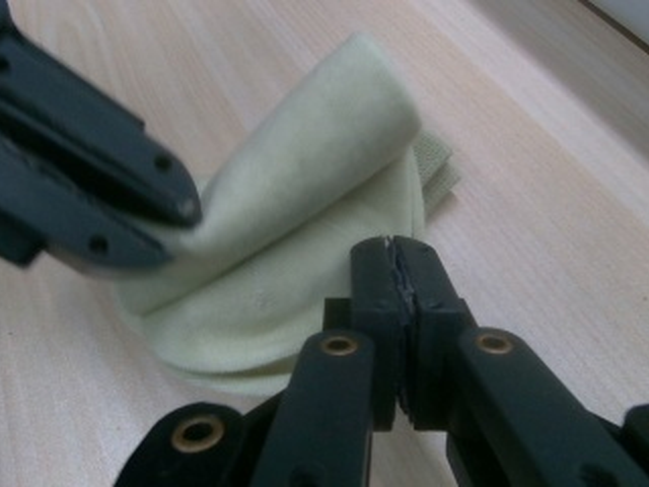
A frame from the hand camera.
real distance the spot at [514, 49] to the spot at [597, 309] ... 96 mm.
the spot at [609, 163] camera depth ... 129 mm.
3D dist the spot at [128, 376] to the spot at [19, 429] ... 32 mm.
camera-to-spot at [128, 376] distance ... 125 mm.
